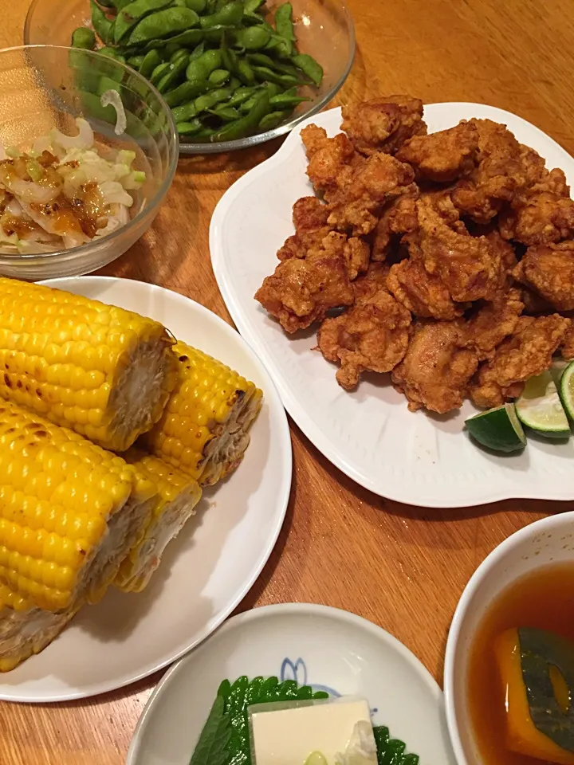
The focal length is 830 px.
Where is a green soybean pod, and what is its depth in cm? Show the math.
Pixel: (163, 25)
Endpoints: (127, 37), (196, 13)
Size in pixels = sqrt((196 - 127)^2 + (37 - 13)^2) = 73 px
True size ≈ 4.5 cm
Depth = focal length * true size / size in pixels = 830 * 4.5 / 73 = 51.2 cm
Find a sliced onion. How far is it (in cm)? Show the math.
Pixel: (119, 108)
Endpoints: (108, 90), (123, 132)
Size in pixels = sqrt((123 - 108)^2 + (132 - 90)^2) = 45 px
True size ≈ 2.6 cm
Depth = focal length * true size / size in pixels = 830 * 2.6 / 45 = 48.0 cm
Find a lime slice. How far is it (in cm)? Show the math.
Pixel: (497, 429)
Endpoints: (466, 420), (525, 437)
Size in pixels = sqrt((525 - 466)^2 + (437 - 420)^2) = 61 px
True size ≈ 3.1 cm
Depth = focal length * true size / size in pixels = 830 * 3.1 / 61 = 42.2 cm
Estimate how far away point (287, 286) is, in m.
0.445
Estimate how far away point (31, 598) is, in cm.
33.7
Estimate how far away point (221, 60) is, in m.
0.518
